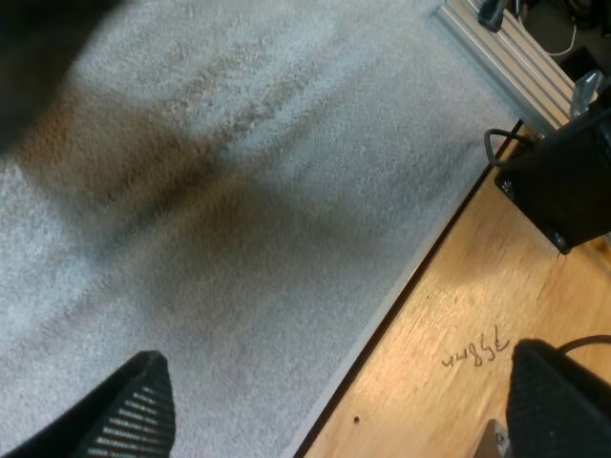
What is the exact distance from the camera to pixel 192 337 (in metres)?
0.33

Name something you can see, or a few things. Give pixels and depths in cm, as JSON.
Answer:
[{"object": "bare wooden counter", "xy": [477, 314], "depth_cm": 44.3}]

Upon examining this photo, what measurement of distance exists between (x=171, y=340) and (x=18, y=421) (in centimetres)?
8.2

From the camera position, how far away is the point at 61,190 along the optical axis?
32.5cm

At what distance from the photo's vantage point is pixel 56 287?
0.31 m

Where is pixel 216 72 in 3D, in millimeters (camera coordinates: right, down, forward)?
(-71, -116, 404)

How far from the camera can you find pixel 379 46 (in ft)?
1.62

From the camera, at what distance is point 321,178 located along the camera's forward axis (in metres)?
0.41

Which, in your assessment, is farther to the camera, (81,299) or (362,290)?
(362,290)

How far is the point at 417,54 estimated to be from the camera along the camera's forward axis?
1.687 ft

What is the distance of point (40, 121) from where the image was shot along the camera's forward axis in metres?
0.33

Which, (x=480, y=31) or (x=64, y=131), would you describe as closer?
(x=64, y=131)

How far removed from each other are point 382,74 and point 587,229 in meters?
0.21

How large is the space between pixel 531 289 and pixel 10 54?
0.41 metres

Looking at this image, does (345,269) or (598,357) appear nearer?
(345,269)

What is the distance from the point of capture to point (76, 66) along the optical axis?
35.6 centimetres

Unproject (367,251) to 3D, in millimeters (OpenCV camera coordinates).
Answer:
(34, 8, 413)

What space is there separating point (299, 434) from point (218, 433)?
0.164 feet
